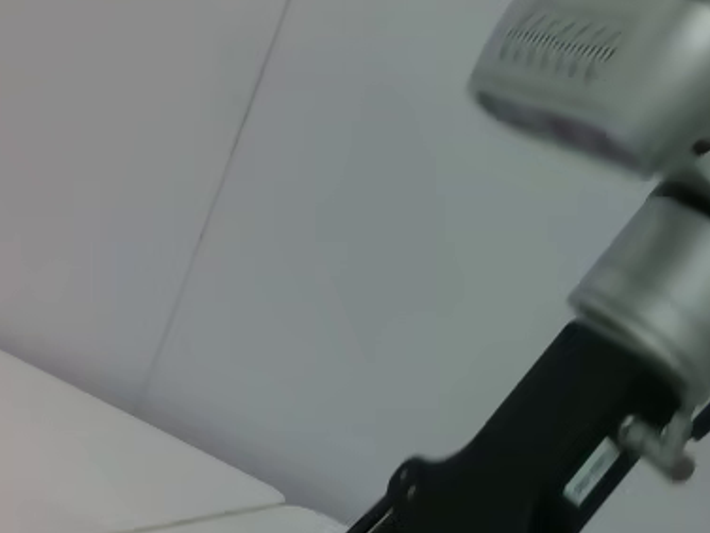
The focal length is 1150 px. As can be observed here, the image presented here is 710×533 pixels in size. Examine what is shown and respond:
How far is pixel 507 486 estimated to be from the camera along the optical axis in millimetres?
376

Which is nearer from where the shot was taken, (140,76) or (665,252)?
(665,252)

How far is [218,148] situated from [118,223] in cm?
11.2

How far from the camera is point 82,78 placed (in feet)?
3.307

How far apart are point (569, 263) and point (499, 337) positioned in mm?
76

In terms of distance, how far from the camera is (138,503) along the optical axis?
0.749 m

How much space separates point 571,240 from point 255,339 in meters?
0.270

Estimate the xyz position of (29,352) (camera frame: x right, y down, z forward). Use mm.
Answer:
(-282, 76, 1020)

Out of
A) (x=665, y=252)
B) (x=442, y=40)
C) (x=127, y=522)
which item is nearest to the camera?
(x=665, y=252)

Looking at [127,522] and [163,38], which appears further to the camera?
[163,38]

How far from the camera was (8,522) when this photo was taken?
640 mm

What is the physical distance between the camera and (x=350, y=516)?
89.7 cm

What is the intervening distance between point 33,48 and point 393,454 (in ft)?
1.550

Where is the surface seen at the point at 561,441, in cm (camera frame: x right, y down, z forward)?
(6.8, 5.8, 37.4)

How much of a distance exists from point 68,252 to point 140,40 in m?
0.189

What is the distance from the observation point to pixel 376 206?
903 mm

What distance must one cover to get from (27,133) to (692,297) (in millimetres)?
772

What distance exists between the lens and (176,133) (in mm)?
973

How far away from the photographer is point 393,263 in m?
0.895

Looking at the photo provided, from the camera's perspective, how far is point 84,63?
1.007 m

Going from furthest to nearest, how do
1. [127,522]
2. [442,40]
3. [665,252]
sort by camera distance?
[442,40] > [127,522] > [665,252]

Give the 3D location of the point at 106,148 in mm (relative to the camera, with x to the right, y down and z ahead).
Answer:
(-209, -99, 998)

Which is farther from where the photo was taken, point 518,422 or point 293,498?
point 293,498
